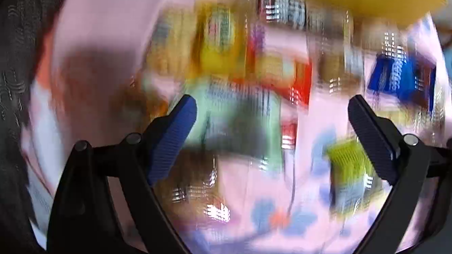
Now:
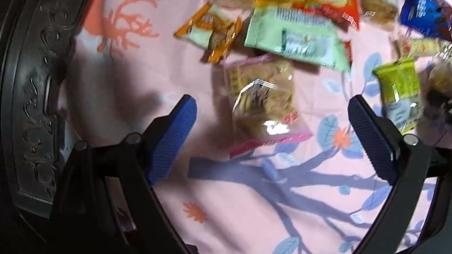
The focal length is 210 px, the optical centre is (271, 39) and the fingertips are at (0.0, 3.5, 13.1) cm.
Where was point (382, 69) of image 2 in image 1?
[336, 145]
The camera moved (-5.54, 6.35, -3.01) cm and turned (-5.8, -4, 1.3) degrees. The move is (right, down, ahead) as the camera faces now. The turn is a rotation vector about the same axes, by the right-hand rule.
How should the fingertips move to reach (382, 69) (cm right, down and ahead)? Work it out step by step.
In image 1: (336, 145)
Lens distortion: too large to triangulate
Estimated depth ≈ 24.9 cm
Right of the camera ≈ 14.8 cm
Down from the camera ≈ 4.0 cm
From the fingertips = (right, down, depth) - fingertips = (14.8, 4.0, 24.9) - (0.0, 3.5, 13.1) = (14.8, 0.5, 11.8) cm
Between the fingers? no
